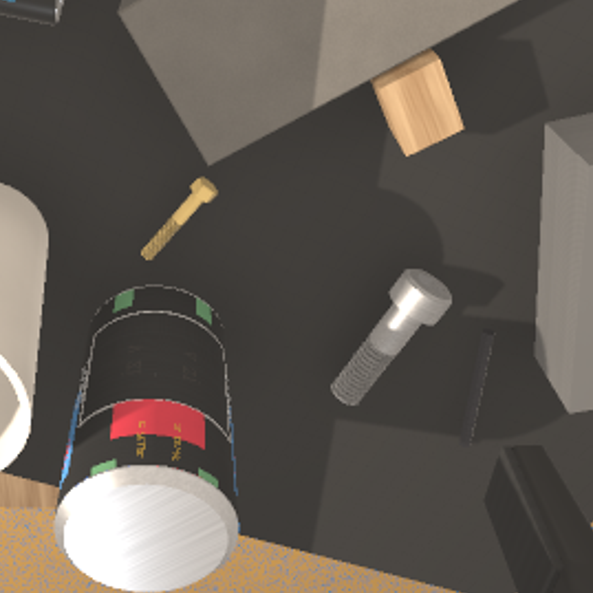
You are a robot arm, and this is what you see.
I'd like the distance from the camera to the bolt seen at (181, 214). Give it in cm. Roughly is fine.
33 centimeters

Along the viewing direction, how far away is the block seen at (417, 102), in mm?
290 millimeters

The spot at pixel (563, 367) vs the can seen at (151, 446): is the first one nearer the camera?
no

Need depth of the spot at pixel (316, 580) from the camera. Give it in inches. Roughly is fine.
66 inches

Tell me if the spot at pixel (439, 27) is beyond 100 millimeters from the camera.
yes

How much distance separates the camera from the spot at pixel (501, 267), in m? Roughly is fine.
0.37 meters

